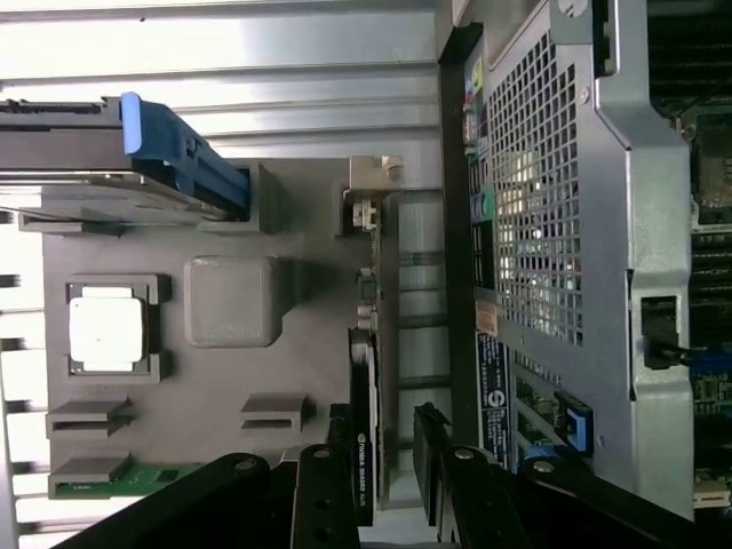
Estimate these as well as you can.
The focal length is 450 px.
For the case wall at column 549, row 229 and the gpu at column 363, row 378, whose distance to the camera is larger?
the gpu
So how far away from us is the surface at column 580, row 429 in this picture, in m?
0.144 meters
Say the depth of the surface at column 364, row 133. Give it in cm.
28.3 centimeters
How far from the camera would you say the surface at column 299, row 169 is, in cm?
27.8 centimeters
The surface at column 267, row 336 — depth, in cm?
14.1 centimeters
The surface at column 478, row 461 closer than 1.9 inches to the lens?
no
